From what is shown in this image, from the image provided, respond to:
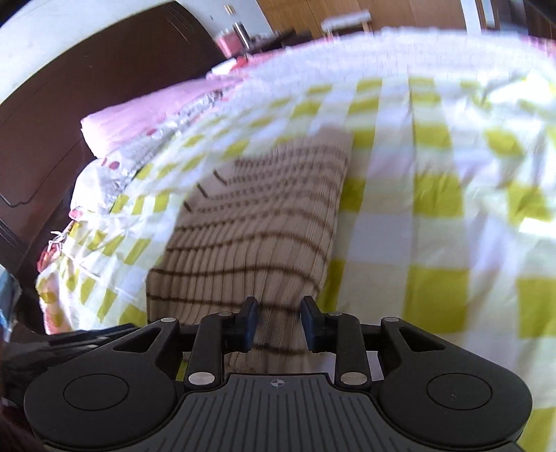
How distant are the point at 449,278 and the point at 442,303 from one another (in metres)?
0.02

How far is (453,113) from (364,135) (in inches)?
5.74

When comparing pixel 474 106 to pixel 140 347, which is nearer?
pixel 140 347

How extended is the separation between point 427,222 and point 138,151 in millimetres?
754

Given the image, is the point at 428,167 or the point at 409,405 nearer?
the point at 409,405

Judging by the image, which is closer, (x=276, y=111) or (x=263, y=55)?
(x=276, y=111)

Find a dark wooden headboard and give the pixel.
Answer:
(70, 104)

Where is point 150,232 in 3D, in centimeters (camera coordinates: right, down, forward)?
(-22.5, -1.4, 42.0)

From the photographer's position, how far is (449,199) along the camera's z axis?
213 mm

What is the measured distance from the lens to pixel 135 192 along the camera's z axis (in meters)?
0.57

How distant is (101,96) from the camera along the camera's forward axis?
78.3 centimetres

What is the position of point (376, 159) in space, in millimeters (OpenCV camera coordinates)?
(119, -99, 289)

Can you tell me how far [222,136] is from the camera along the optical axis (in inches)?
21.10

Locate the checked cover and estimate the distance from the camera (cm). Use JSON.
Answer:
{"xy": [434, 216], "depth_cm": 21.2}

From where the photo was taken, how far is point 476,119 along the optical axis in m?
0.26

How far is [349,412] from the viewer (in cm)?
4.5

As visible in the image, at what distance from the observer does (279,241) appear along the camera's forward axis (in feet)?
0.56

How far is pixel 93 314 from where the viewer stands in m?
0.36

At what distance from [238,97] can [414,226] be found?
78.7cm

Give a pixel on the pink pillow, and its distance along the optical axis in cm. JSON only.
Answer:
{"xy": [146, 115], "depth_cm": 78.4}
